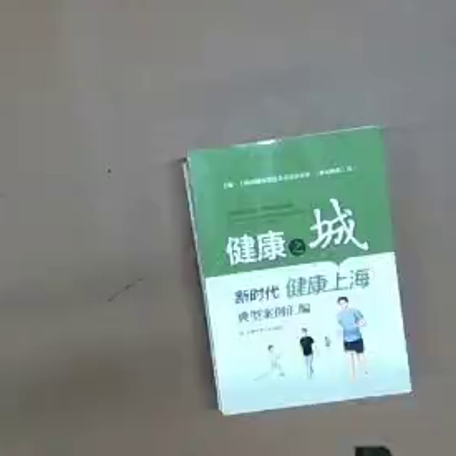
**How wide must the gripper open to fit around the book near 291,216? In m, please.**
roughly 0.174m

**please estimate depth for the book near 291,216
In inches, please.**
roughly 22.5in

